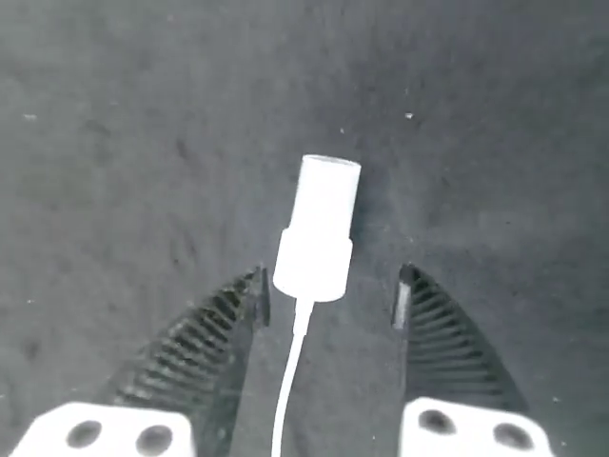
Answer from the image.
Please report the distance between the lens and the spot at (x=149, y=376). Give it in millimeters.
Around 91 millimeters.

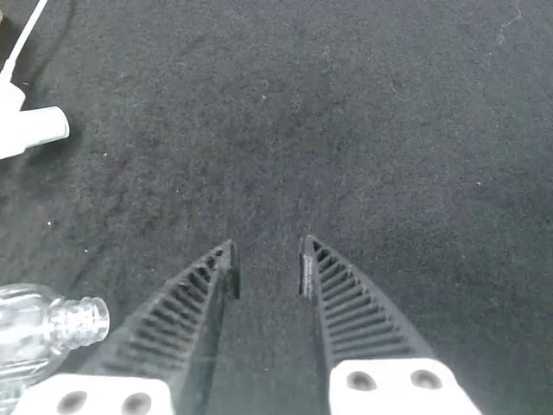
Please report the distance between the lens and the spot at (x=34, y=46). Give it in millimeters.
Around 244 millimeters.

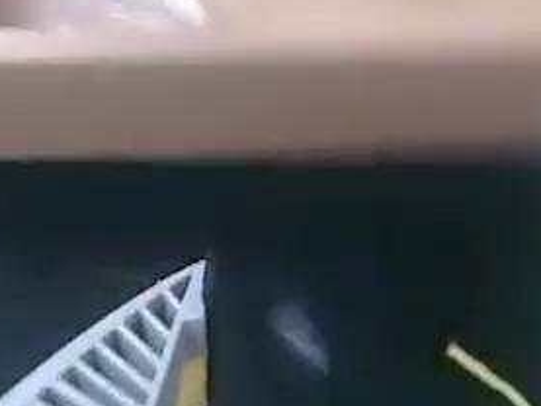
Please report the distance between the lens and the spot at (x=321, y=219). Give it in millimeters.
Around 217 millimeters.

